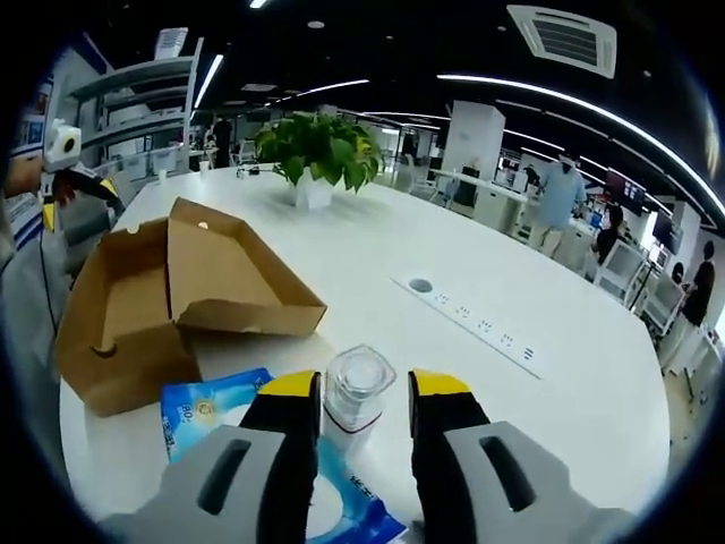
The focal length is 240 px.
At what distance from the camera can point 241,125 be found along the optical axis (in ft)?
16.486

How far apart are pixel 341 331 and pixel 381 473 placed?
0.570 feet

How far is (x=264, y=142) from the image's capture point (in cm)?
57.6

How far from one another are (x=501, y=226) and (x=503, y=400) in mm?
2969

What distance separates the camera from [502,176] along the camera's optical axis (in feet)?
14.574

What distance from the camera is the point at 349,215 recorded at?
0.665 meters

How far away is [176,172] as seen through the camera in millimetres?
1569

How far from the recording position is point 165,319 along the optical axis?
0.231 m

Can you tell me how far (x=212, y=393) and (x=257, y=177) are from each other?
116.7 centimetres

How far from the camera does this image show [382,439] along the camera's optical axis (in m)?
0.170

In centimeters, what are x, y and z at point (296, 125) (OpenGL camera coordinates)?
(-16.9, 35.7, -50.7)

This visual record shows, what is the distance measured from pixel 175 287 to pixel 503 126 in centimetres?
652.8

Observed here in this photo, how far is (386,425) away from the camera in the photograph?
7.19 inches

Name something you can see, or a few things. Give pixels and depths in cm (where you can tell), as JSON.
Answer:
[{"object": "box", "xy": [170, 295], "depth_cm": 15.7}, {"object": "socket strip", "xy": [475, 323], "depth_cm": 32.4}, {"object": "blue pack", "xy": [210, 409], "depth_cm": 12.6}, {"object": "potted green plant", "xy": [316, 146], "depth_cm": 55.0}, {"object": "round white table", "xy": [482, 255], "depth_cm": 55.2}, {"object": "small clear bottle", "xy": [358, 383]}]

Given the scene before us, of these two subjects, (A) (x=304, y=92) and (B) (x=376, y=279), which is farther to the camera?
(A) (x=304, y=92)

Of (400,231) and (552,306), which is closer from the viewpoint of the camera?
(552,306)

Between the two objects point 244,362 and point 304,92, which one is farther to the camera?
point 304,92

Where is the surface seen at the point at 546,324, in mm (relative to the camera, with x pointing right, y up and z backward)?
(332, -104, -332)
